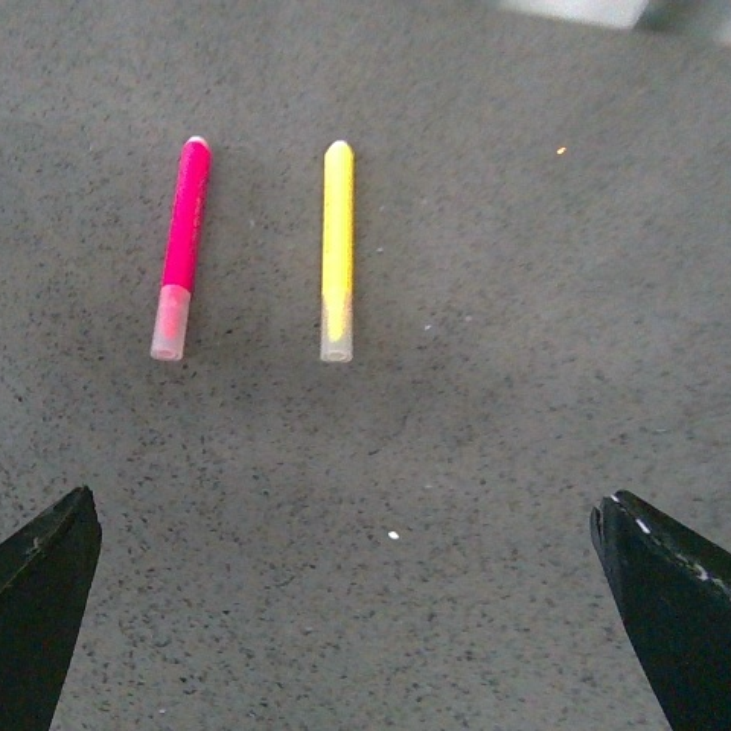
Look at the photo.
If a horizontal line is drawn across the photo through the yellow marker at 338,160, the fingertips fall below it.
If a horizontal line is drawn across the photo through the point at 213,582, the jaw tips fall above it.
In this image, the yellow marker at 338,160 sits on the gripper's right.
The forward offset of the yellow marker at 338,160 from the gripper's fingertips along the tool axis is 27.6 centimeters.
